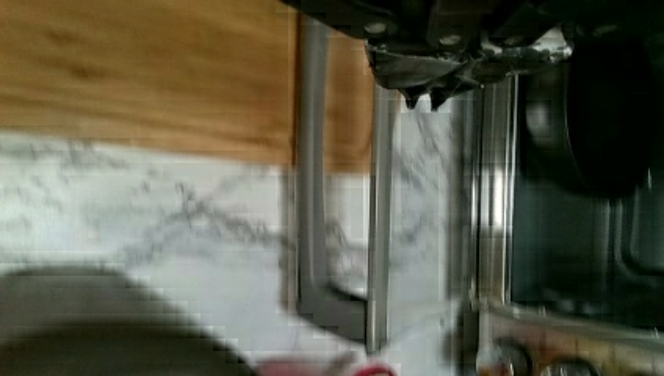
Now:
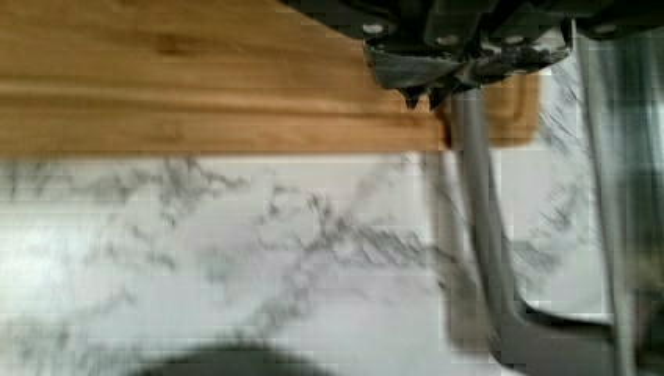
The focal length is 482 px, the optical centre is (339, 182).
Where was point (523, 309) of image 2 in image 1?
[325, 284]
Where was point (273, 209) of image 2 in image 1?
[145, 186]
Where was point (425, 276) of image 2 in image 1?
[267, 255]
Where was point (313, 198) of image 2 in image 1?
[180, 183]
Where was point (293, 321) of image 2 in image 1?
[147, 263]
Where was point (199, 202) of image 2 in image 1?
[88, 172]
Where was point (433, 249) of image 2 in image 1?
[279, 239]
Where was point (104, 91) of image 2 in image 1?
[29, 89]
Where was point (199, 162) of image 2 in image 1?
[93, 145]
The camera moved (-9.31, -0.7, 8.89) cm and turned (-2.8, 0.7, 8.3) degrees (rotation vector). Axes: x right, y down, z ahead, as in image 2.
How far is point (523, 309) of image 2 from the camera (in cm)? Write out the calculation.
In image 1: (325, 284)
Lens distortion: small
With the camera's turn undone = (325, 284) rotated by (2.8, -0.7, -8.3) degrees = (332, 261)
Parallax in x = 332 - 523 = -191 px
Pixels from centre = 332 - 339 = -7 px
Depth = (focal length * move right - pixels from centre * move ahead) / parallax = (482 * (-9.31) - (-7) * 8.89) / (-191) = (-4487.42 - (-62.23)) / (-191) = -4425.19 / (-191) = 23.2 cm
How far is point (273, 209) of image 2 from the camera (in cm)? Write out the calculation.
In image 1: (145, 186)
Lens distortion: small
With the camera's turn undone = (145, 186) rotated by (2.8, -0.7, -8.3) degrees = (139, 191)
Parallax in x = 139 - 273 = -134 px
Pixels from centre = 139 - 339 = -200 px
Depth = (focal length * move right - pixels from centre * move ahead) / parallax = (482 * (-9.31) - (-200) * 8.89) / (-134) = (-4487.42 - (-1778)) / (-134) = -2709.42 / (-134) = 20.2 cm
